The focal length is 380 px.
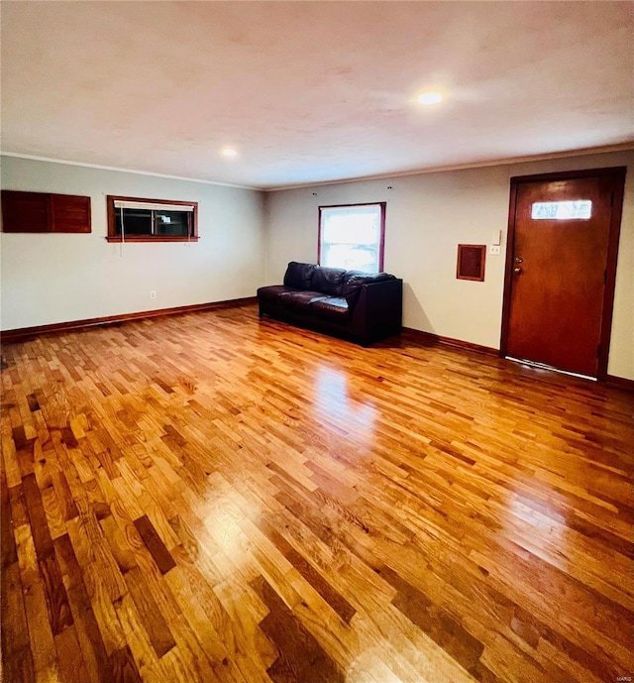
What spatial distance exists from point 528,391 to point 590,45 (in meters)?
2.79

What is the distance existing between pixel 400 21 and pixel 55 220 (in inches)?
210

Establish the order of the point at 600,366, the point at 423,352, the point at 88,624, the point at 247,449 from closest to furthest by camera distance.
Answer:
1. the point at 88,624
2. the point at 247,449
3. the point at 600,366
4. the point at 423,352

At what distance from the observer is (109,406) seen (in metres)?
3.22

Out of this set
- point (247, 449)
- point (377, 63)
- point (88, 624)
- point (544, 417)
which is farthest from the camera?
point (544, 417)

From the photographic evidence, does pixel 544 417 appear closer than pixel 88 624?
No

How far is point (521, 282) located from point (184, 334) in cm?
447

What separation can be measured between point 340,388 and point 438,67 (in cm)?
258

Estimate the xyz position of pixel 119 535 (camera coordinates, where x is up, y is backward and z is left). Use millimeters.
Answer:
(-943, -1858, 960)

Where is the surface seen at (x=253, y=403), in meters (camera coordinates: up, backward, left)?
(-0.54, -3.31, 0.55)

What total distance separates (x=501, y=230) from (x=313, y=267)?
300 centimetres

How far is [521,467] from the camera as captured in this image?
247cm

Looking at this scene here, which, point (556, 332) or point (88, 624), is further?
point (556, 332)

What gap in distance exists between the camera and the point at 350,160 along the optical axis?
4625 millimetres

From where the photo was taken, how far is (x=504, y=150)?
3.95 meters

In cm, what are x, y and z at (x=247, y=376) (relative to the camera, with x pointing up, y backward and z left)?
(-36, -395, 72)

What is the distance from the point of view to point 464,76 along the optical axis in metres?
2.18

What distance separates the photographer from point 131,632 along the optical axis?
1.41 metres

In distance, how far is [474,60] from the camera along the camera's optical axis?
1.99 metres

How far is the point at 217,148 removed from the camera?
414cm

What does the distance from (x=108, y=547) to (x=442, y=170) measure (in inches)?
206

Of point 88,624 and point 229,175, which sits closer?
point 88,624

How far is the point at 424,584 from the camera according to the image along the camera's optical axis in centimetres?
163
